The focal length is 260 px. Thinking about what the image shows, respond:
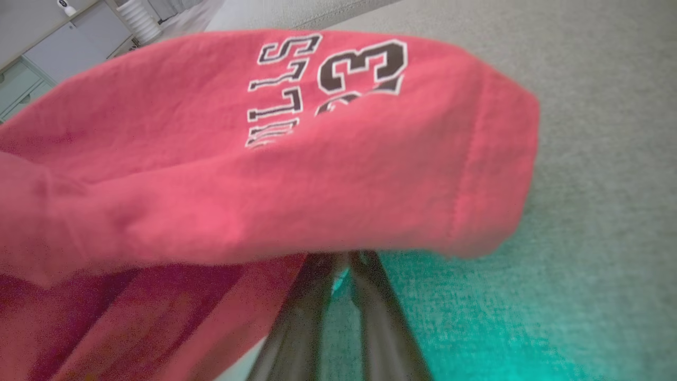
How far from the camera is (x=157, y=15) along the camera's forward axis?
3022 mm

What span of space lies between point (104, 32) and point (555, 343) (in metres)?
3.19

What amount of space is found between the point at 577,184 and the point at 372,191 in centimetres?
7.6

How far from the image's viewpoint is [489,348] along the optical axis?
0.07m

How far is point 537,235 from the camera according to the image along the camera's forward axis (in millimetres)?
84

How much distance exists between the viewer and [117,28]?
2165 mm

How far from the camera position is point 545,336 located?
7.1cm

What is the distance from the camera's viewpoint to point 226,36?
0.358 ft

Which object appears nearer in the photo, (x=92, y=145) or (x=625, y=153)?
(x=625, y=153)

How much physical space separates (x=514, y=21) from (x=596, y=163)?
11.2 centimetres

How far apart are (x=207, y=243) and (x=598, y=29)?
0.20m

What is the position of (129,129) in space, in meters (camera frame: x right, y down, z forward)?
(-0.090, -0.035, 0.110)

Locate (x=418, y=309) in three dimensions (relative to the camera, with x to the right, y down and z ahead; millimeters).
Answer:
(26, 32, 85)

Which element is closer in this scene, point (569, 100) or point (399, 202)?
point (399, 202)

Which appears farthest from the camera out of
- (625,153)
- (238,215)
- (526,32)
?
(526,32)

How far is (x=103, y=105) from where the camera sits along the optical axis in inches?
4.23

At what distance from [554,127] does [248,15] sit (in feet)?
1.76

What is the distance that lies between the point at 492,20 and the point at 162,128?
0.19 metres

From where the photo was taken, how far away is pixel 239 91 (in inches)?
4.17

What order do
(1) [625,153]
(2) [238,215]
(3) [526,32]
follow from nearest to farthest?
(2) [238,215]
(1) [625,153]
(3) [526,32]

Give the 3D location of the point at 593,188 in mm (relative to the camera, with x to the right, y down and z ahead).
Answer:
(86, -8, 85)

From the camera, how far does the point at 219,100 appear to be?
10.7 centimetres

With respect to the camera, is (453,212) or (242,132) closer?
(453,212)
